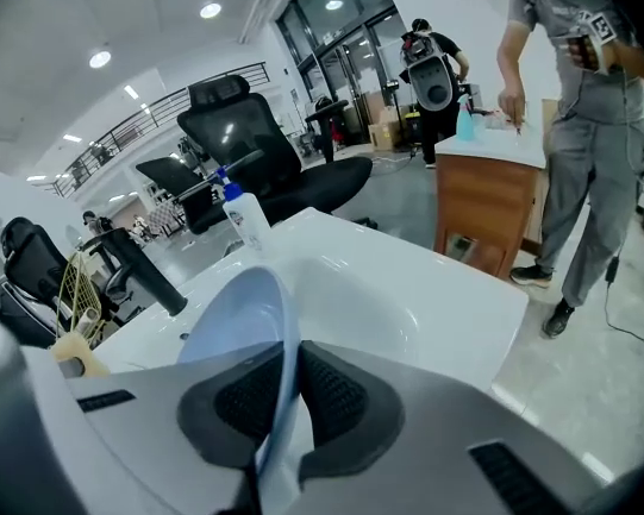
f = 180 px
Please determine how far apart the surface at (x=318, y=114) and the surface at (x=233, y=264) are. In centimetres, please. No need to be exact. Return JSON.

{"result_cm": 80}

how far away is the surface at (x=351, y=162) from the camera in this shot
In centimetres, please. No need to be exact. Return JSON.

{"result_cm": 75}

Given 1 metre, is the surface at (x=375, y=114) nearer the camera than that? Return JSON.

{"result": false}

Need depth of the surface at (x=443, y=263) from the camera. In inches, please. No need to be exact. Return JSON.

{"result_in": 7}

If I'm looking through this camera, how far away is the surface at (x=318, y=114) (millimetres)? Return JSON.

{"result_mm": 709}

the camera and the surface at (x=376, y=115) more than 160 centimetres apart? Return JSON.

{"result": true}

